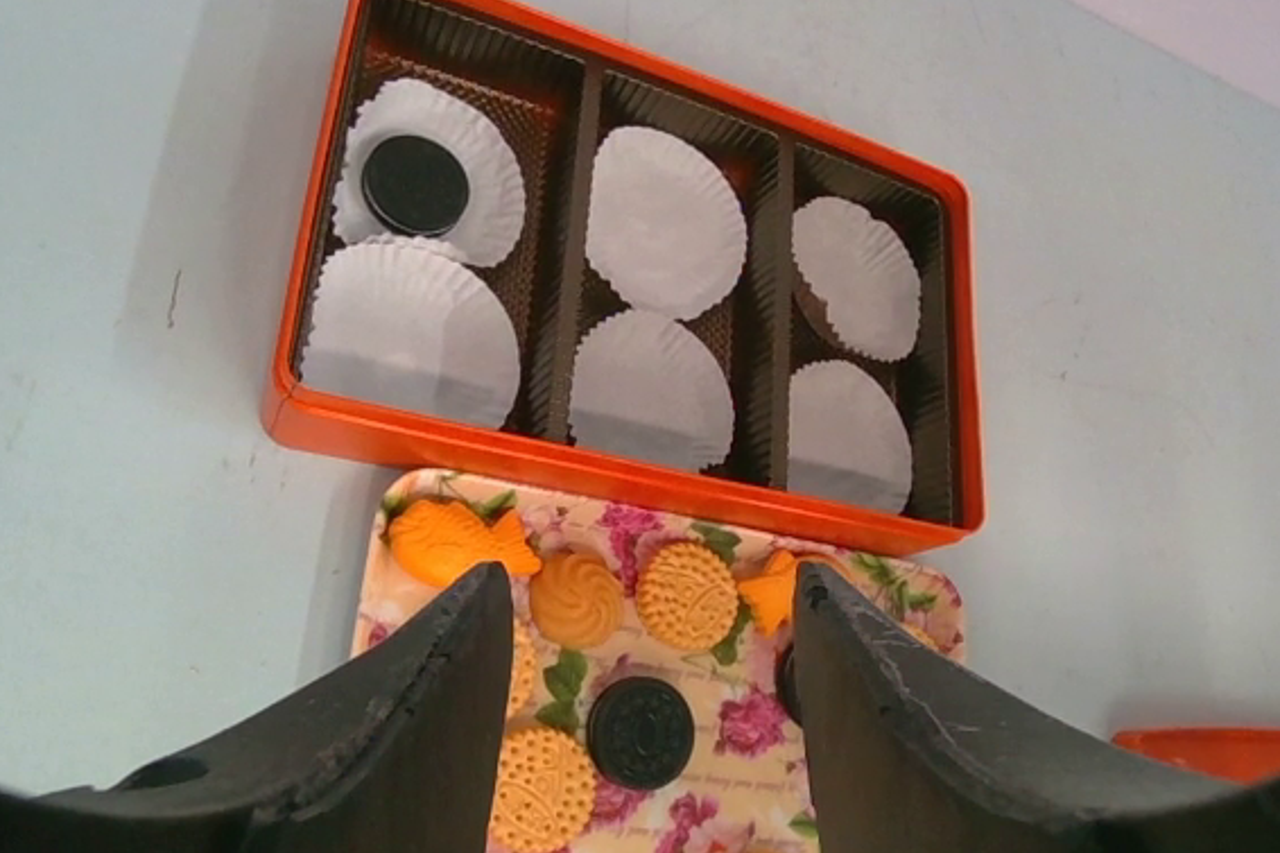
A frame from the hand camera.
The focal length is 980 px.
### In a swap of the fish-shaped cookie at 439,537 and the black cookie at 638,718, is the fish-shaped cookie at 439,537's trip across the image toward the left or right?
Right

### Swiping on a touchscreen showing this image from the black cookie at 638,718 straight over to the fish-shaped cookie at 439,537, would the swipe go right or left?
Left

